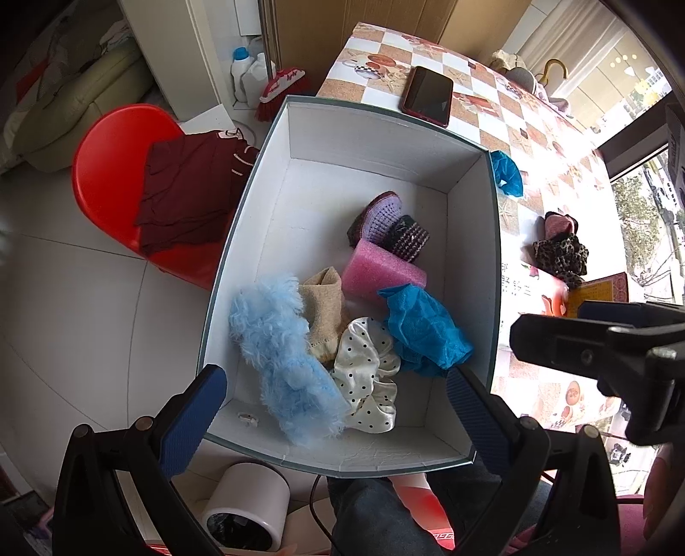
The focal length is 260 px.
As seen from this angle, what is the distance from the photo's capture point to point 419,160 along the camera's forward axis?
249 millimetres

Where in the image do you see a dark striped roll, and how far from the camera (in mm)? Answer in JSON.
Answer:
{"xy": [409, 238], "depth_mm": 223}

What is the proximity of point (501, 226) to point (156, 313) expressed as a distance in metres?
0.99

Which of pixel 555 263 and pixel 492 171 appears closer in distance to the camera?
pixel 492 171

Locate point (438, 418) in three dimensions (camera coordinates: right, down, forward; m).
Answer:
(0.098, 0.122, 0.219)

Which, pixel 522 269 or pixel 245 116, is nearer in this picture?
pixel 522 269

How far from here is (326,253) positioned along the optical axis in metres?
0.27

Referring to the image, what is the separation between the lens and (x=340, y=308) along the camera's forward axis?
0.759 feet

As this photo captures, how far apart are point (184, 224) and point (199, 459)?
2.574 ft

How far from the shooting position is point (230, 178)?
0.52 meters

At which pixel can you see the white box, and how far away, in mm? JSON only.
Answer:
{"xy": [471, 274], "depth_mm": 220}

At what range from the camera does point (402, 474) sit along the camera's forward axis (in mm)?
142

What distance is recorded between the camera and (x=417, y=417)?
24.5 cm

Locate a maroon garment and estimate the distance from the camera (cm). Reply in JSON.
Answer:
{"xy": [189, 193], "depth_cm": 51.0}

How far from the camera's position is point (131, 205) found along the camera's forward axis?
0.46m

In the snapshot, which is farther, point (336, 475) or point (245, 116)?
point (245, 116)

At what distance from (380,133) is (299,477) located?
93.6cm

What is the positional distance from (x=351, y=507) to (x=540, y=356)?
1.169ft

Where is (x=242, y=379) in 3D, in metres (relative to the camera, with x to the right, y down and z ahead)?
(-0.088, 0.083, 0.230)

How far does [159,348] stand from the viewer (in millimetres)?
751
